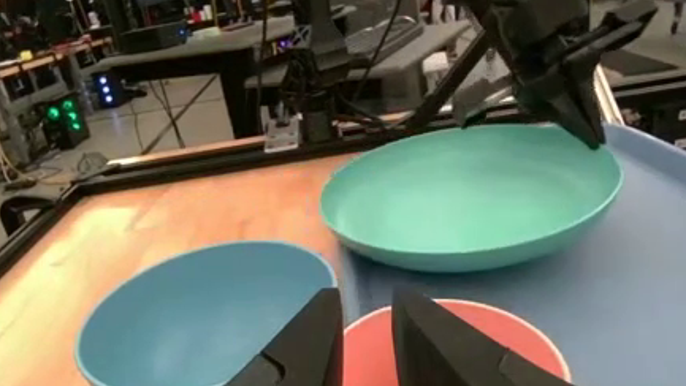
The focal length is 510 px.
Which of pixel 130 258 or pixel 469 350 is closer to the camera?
pixel 469 350

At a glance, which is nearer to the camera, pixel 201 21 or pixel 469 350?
pixel 469 350

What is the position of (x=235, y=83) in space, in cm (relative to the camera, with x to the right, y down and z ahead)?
(-24.8, -25.1, 117.2)

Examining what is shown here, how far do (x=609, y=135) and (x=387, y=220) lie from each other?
0.313 metres

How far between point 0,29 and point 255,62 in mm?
3755

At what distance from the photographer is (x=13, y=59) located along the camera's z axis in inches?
152.36

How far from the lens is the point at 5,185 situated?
12.527 ft

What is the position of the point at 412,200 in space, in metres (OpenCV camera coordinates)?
(0.071, 0.008, 0.537)

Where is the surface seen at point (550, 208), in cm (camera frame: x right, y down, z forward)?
(18.6, 1.4, 47.1)

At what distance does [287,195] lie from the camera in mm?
631

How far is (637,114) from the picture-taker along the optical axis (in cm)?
78.2

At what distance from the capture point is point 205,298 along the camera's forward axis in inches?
14.85

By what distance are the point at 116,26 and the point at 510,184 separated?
3.588 feet

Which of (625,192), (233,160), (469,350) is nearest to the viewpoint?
(469,350)

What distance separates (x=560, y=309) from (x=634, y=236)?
0.125 metres

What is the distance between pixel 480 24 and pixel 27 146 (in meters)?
4.422

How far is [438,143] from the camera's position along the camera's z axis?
56.3 centimetres

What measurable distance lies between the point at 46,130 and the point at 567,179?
14.896 feet

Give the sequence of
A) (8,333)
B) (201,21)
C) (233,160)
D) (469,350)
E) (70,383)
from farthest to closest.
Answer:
(201,21), (233,160), (8,333), (70,383), (469,350)

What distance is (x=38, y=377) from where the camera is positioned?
14.43 inches

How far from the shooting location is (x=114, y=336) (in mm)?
313

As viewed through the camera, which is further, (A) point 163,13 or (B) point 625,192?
(A) point 163,13

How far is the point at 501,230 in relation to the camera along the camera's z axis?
1.537 feet
